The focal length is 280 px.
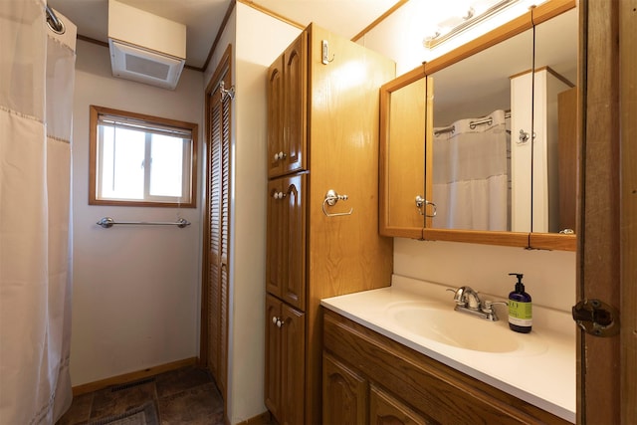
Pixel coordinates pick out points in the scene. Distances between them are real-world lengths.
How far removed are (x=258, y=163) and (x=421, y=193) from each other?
2.91ft

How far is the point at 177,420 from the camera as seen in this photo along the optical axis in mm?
1654

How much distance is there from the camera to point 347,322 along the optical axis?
43.7 inches

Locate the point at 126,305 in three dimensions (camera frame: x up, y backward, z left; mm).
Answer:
(-662, -2004, 1370)

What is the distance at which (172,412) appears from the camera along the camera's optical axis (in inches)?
67.6

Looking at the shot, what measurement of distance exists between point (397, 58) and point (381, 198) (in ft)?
2.53

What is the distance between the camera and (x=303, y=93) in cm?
125

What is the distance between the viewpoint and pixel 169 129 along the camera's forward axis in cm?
217

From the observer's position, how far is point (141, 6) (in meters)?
1.61

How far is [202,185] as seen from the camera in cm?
222

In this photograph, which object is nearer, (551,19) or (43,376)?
(551,19)

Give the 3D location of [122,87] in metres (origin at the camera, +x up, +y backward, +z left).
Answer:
(0.89, -1.99, 1.39)

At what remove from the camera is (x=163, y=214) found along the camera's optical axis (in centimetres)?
213

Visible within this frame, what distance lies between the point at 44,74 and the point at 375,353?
150 centimetres

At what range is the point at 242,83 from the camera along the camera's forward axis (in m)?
1.53

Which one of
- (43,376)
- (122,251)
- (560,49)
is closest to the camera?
(560,49)

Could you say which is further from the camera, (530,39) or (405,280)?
(405,280)

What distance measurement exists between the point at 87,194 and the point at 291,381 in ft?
5.87

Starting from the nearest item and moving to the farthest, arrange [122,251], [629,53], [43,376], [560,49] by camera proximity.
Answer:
[629,53] → [560,49] → [43,376] → [122,251]

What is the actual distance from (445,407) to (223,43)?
210 centimetres

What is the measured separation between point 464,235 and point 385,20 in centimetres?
129

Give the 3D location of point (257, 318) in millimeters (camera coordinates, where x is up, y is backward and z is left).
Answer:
(-596, -1568, 343)

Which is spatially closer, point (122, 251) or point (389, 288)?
point (389, 288)
